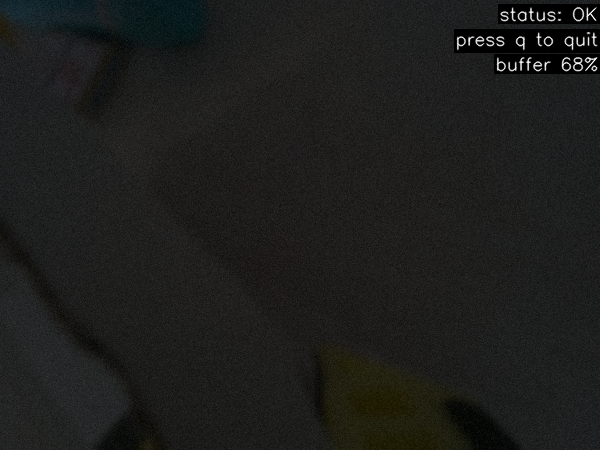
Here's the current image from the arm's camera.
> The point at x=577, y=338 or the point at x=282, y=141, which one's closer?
point at x=577, y=338
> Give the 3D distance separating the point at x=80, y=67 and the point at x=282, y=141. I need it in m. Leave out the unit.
0.183
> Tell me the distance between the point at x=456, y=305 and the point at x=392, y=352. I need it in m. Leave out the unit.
0.037
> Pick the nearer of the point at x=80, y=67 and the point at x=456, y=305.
point at x=456, y=305
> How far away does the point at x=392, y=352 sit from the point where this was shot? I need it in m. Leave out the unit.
0.176
